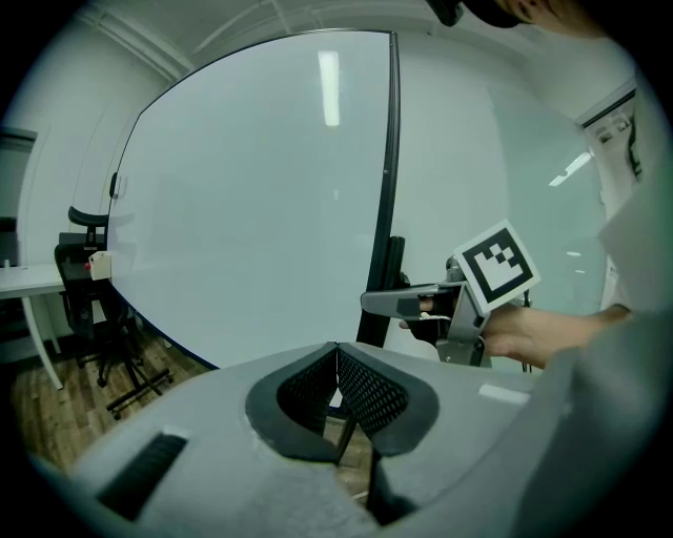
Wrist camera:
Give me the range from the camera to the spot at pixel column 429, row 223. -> 67.2 cm.
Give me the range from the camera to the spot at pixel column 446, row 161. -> 62.1 cm.
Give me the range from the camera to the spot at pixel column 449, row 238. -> 65.8 cm.
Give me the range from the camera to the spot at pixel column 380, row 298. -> 19.3 cm.
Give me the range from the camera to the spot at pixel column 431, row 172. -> 64.4 cm.
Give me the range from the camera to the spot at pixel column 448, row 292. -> 14.5 cm.
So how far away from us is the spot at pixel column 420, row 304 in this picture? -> 16.0 cm.
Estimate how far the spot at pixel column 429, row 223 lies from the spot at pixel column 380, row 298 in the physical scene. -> 66.0 cm.
